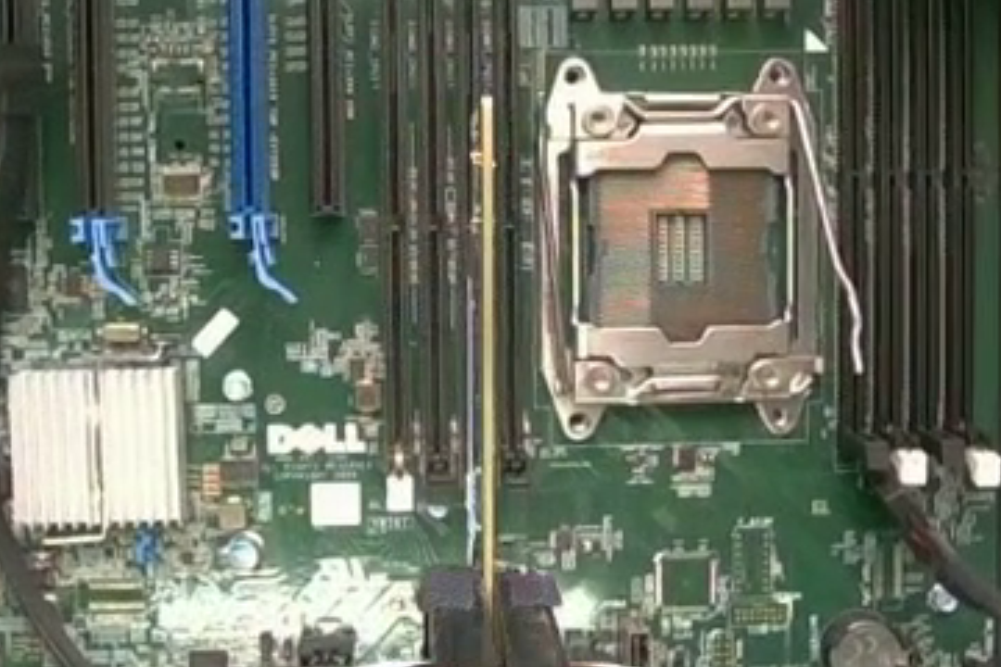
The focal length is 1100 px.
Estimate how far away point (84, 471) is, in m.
0.289
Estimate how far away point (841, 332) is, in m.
0.301
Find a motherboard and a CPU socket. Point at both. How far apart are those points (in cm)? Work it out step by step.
Motherboard: pixel (435, 48), depth ≈ 29.5 cm
CPU socket: pixel (677, 201), depth ≈ 29.7 cm
Difference in the image plane ≈ 7.7 cm
Depth difference = 29.7 - 29.5 = 0.2 cm
Total distance = sqrt(difference in the image plane^2 + depth difference^2) = sqrt(7.7^2 + 0.2^2) = 7.7 cm
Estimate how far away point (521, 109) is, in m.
0.297
